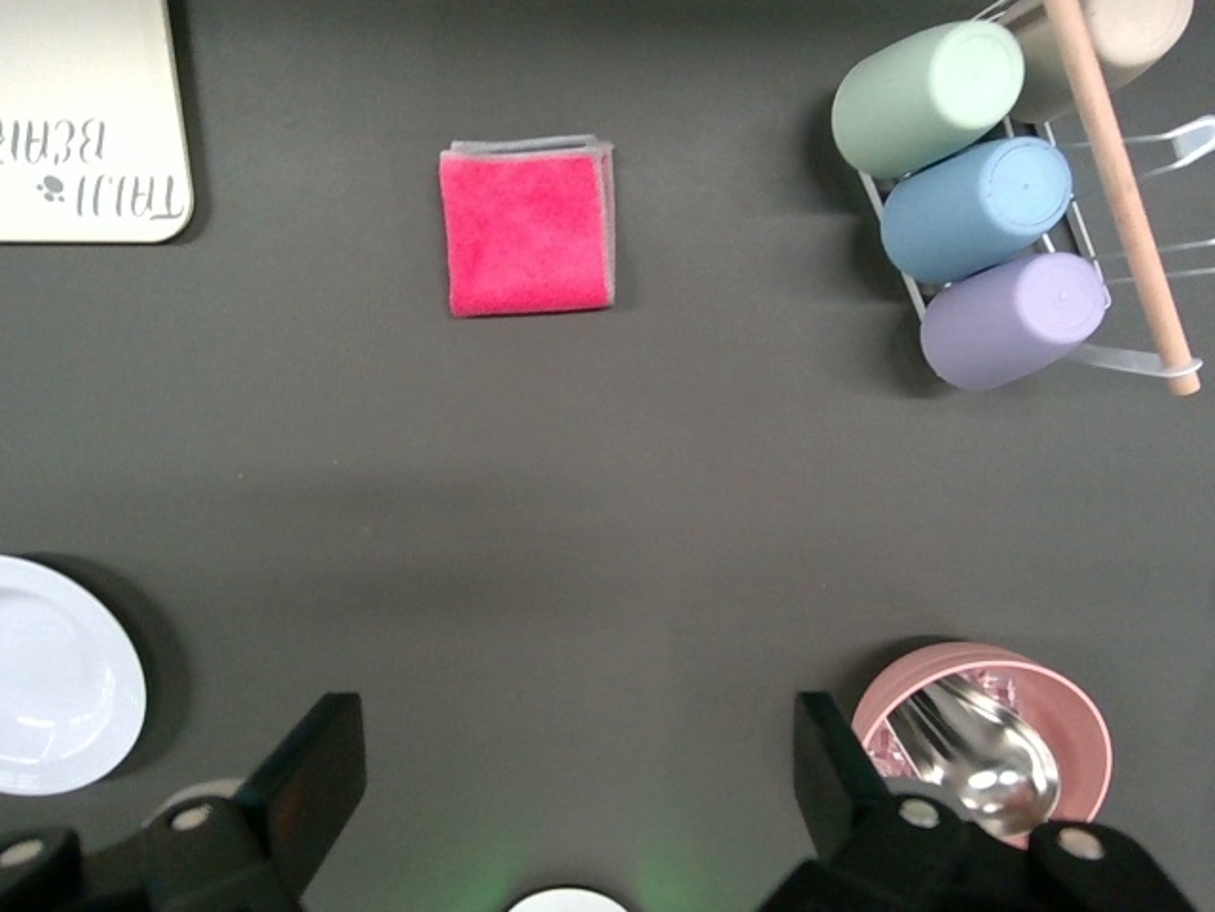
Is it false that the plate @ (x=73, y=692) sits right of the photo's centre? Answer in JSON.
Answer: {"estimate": "yes"}
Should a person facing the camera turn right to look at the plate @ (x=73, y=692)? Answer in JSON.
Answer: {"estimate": "yes"}
